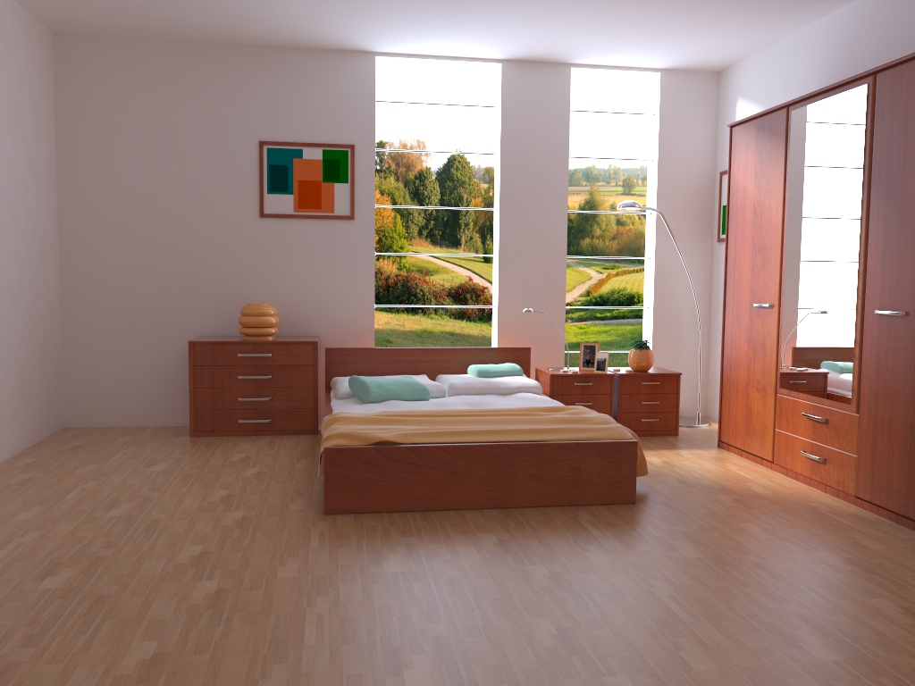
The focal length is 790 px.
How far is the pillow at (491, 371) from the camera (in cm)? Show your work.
Opposite edges: (467, 371), (522, 369)
Real size ≈ 37.0 cm
Apparent size = √((522 - 467)² + (371 - 369)²) = 55 px
Depth = focal length · real size / apparent size = 790 · 37.0 / 55 = 531.5 cm
